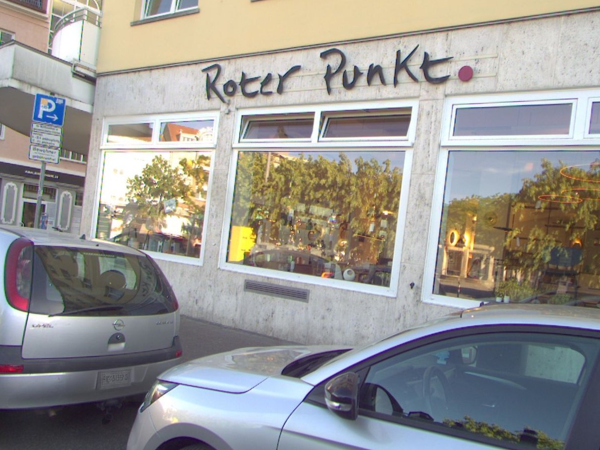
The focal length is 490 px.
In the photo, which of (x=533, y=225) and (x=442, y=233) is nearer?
(x=442, y=233)

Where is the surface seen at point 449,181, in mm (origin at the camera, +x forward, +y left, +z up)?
(6582, -2027, 558)

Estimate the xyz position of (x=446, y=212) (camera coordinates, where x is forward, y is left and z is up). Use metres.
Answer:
(6.55, -1.98, 0.16)

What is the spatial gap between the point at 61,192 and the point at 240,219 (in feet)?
69.5

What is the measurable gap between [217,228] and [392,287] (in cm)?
332

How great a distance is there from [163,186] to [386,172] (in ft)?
17.2

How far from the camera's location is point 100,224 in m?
10.5

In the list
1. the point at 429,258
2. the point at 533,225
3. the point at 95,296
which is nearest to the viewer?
the point at 95,296

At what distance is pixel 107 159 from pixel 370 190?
238 inches

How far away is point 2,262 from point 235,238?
5.23 metres

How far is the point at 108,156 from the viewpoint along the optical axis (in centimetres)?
1061

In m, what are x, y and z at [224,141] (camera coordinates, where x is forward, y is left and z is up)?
(8.52, 1.24, 1.33)

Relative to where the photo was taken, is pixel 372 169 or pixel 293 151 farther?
pixel 372 169

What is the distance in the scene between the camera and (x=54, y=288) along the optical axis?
374cm

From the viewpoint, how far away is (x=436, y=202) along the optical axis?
20.9ft

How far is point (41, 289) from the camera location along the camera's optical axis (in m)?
3.39

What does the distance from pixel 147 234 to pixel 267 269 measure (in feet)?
10.0

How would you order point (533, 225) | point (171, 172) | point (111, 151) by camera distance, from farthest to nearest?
point (533, 225) → point (171, 172) → point (111, 151)

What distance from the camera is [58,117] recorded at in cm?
800

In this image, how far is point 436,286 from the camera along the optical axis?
20.8ft

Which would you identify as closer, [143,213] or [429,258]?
[429,258]

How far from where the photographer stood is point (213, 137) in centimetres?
1064

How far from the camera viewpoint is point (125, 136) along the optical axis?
1095 cm
